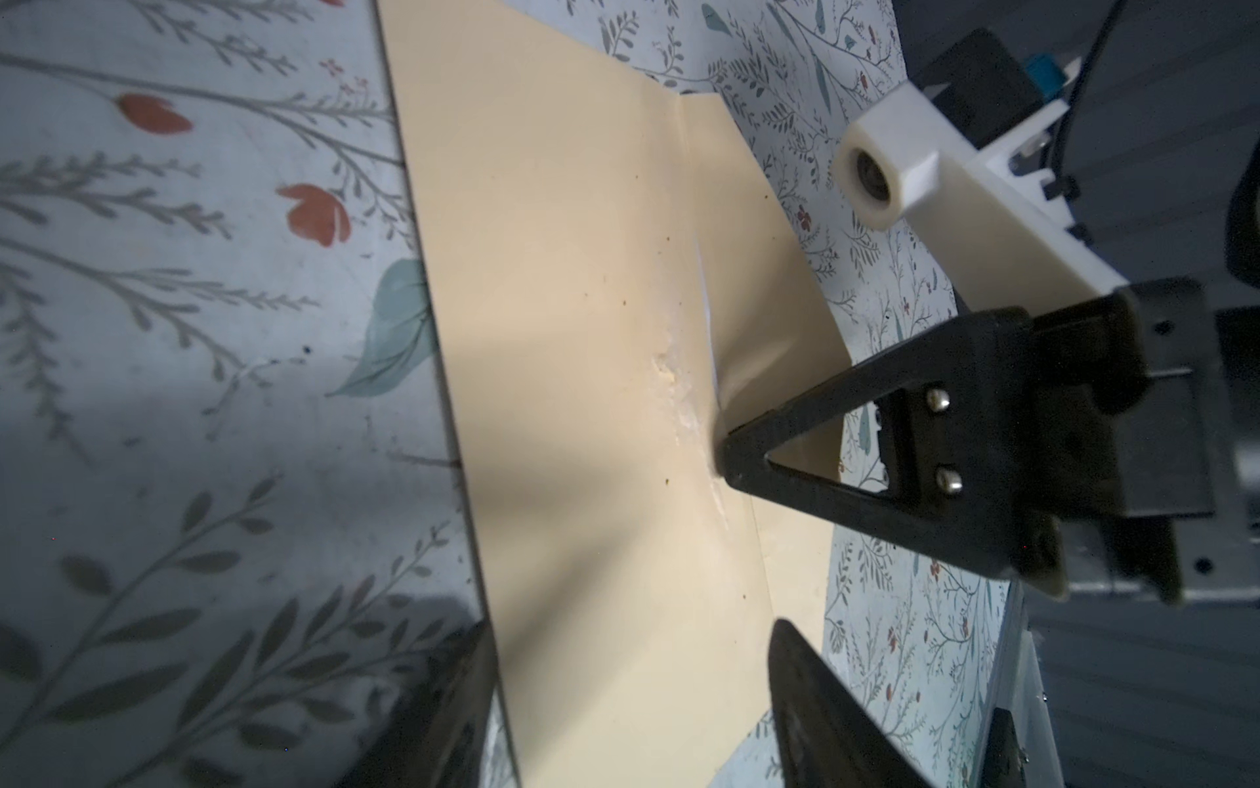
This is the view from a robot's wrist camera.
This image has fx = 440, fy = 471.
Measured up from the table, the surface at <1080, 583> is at 9.0 centimeters.
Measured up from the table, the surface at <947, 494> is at 6.6 centimeters.
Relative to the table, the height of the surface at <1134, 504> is 10.1 centimeters.
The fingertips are 2.4 centimeters off the table.
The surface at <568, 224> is 0.0 centimeters above the table.
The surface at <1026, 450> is 8.4 centimeters above the table.
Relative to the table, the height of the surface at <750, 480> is 1.6 centimeters.
